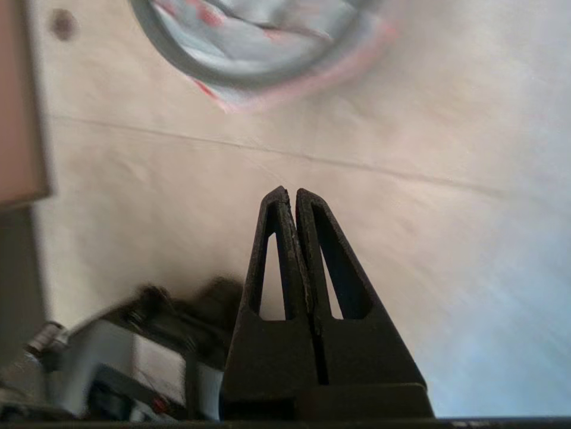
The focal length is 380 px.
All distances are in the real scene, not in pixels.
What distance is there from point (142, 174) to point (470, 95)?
24.05 inches

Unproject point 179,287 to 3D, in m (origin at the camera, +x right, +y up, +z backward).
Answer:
(-0.235, -0.160, -0.840)

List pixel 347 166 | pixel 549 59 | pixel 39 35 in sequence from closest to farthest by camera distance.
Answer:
pixel 549 59 → pixel 347 166 → pixel 39 35

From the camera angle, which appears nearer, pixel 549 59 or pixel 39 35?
pixel 549 59

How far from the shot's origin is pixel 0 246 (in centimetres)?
86.1

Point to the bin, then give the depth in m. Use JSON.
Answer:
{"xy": [166, 44], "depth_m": 0.392}

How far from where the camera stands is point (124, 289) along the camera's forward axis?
0.904 meters

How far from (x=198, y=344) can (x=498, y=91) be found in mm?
552

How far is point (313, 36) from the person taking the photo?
1.170 ft

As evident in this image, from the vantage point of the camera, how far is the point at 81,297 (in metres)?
0.977

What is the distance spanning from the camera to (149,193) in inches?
31.38

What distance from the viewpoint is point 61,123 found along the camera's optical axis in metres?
0.831

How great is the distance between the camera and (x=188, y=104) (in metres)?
0.707

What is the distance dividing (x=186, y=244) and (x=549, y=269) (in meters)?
0.633

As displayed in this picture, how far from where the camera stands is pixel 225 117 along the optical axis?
690 millimetres

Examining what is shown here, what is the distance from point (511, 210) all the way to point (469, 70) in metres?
0.209

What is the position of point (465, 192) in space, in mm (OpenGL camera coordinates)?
(267, 33, -592)

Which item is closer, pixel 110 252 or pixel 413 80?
pixel 413 80
